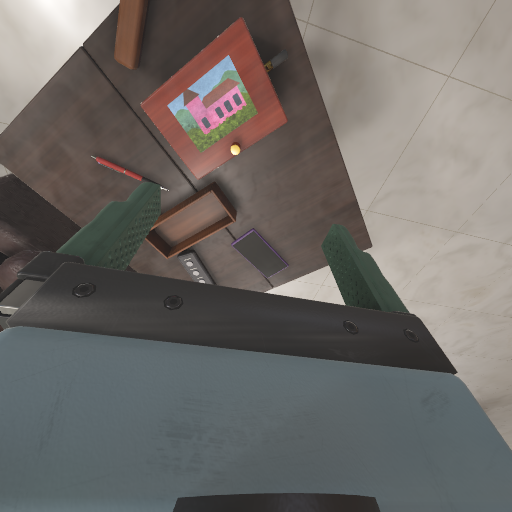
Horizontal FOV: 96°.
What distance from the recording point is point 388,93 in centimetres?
87.0

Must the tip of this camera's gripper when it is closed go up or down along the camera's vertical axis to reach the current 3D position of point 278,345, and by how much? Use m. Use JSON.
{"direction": "down", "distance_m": 0.047}

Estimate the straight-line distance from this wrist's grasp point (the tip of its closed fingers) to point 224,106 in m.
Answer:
0.240

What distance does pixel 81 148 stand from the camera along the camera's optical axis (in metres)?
0.416

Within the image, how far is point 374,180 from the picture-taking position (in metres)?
1.080

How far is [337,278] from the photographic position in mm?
136

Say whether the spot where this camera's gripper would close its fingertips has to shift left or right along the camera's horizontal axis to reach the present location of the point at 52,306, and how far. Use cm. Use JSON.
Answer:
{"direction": "left", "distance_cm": 4.0}

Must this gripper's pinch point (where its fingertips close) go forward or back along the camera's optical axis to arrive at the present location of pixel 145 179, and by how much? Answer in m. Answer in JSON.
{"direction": "forward", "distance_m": 0.294}

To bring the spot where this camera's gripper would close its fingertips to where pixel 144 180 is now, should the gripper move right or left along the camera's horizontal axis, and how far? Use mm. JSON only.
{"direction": "left", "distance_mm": 212}

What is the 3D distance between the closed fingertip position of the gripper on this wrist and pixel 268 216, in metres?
0.367

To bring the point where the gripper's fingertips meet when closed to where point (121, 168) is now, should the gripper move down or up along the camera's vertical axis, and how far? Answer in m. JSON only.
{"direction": "up", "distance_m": 0.140}

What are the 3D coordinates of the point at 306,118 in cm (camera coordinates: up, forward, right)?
(23.7, 39.4, 8.7)

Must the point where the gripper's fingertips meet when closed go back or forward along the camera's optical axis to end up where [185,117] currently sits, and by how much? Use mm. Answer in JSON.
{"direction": "forward", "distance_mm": 165}

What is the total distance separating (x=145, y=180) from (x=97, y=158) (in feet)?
0.280

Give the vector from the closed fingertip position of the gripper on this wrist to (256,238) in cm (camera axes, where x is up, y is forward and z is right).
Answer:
(1.6, 38.5, 0.6)

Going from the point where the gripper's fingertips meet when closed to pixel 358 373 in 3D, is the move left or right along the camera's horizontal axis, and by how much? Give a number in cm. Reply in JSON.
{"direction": "right", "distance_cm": 2.9}

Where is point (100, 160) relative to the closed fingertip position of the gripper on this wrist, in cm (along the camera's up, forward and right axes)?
(15.1, 26.9, -28.1)

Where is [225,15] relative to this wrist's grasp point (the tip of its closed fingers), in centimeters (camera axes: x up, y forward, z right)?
(30.7, 16.5, -3.7)
